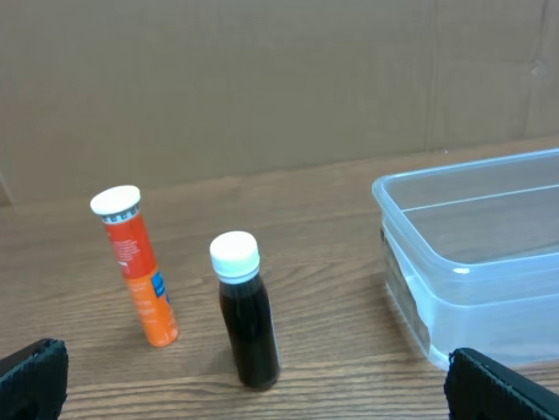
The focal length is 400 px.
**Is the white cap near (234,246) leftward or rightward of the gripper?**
left

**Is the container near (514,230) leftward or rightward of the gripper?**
right

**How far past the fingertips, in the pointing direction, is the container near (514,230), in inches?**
9.8 in

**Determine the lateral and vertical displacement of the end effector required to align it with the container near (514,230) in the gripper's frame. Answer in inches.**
right by 9.2 in, then down by 3.6 in

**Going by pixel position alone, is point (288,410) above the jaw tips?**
no

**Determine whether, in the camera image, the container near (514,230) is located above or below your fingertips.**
above

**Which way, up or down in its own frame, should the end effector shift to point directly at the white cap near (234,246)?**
down

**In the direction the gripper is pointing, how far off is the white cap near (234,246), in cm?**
14.2 cm

